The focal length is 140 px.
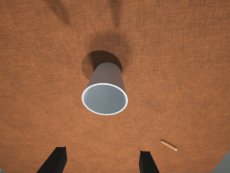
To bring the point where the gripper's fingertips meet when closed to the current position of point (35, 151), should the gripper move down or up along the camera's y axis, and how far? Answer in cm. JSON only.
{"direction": "down", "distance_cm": 23.0}

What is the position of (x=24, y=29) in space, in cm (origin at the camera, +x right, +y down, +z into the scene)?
(-18.0, -11.3, 28.7)

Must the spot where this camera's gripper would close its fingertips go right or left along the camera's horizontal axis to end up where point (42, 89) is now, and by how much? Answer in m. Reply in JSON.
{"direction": "left", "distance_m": 0.189}

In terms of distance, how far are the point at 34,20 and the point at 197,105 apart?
0.452m

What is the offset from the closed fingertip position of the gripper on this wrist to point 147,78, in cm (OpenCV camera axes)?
(9.1, -8.6, 21.7)

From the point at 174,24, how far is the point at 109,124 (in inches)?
14.08

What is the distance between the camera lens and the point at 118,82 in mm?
271

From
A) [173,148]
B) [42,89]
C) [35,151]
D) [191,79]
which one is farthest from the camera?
[35,151]

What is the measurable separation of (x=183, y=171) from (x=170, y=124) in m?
0.445

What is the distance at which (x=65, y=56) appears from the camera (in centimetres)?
32.3

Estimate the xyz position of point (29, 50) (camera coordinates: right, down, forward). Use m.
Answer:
(-0.187, -0.080, 0.316)

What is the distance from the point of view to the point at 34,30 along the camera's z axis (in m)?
0.287

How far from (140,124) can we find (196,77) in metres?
0.230

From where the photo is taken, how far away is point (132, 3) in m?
0.250

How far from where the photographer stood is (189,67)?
0.330 metres

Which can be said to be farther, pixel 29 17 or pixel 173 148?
pixel 173 148

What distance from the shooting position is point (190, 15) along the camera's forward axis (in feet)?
0.848

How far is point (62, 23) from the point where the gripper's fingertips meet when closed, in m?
0.248

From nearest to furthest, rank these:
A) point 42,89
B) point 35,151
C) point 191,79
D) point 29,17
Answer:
1. point 29,17
2. point 191,79
3. point 42,89
4. point 35,151

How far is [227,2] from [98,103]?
0.302 metres

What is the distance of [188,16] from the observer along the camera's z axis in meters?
0.259

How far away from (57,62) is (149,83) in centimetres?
22.9

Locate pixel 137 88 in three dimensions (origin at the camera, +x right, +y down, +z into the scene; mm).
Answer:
(60, 7, 380)

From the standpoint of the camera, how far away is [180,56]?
312mm

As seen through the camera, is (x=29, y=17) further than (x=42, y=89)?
No

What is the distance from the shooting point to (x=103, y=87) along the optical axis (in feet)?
1.169
